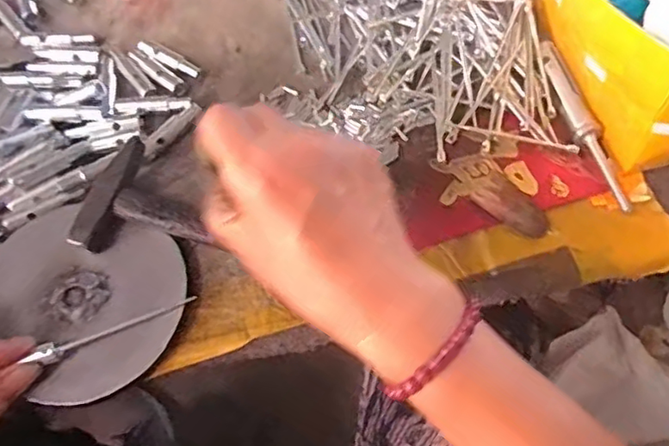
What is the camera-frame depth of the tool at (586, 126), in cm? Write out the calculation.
Edges: (541, 46), (629, 212)
Real size across the view ≈ 12.4 cm
Size in pixels = √((629 − 541)² + (212 − 46)²) = 188 px
Focal length ≈ 580 px
Distance from the camera = focal length × real size / size in pixels = 580 × 12.4 / 188 = 38.3 cm
